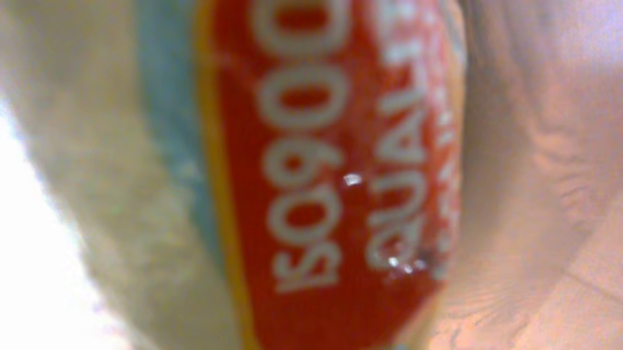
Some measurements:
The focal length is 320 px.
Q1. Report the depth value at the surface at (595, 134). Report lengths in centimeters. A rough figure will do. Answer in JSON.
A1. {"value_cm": 32}

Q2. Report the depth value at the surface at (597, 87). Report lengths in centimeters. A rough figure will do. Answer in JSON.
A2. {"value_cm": 27}

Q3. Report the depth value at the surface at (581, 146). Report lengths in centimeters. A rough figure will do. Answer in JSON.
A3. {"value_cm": 31}

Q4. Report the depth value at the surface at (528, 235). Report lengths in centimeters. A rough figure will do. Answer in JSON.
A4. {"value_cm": 33}

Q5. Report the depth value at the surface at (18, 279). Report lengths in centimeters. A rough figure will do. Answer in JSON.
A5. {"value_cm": 9}

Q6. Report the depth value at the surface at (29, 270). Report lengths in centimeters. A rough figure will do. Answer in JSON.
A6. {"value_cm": 9}

